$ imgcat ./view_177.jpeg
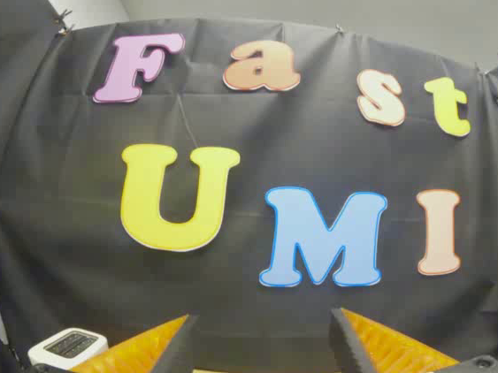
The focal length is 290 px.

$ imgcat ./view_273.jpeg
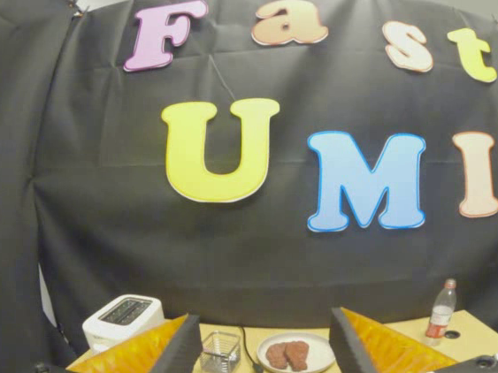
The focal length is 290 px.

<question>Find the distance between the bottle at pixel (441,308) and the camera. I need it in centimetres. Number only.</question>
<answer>55.9</answer>
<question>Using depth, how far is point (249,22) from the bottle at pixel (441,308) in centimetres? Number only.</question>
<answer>115.9</answer>
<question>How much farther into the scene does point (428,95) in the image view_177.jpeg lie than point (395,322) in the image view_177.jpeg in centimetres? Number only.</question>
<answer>14.2</answer>
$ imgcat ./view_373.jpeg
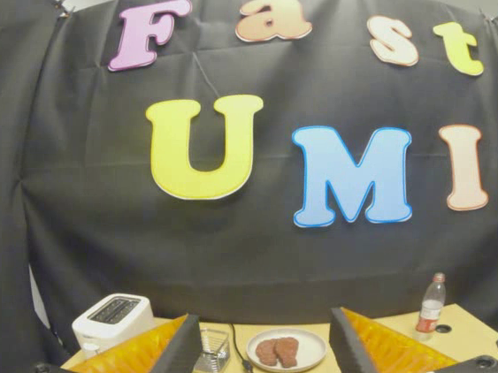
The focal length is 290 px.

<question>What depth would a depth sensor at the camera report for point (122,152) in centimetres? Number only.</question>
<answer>81.7</answer>
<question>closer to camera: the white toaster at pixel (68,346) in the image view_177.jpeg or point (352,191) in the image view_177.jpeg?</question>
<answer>white toaster at pixel (68,346) in the image view_177.jpeg</answer>
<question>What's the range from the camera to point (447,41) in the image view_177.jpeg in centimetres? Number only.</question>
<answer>170.8</answer>
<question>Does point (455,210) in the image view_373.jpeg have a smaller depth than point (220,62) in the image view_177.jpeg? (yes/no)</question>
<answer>Yes.</answer>
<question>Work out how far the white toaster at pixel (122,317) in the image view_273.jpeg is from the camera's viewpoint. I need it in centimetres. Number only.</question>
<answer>56.7</answer>
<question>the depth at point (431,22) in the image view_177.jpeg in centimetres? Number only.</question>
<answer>159.8</answer>
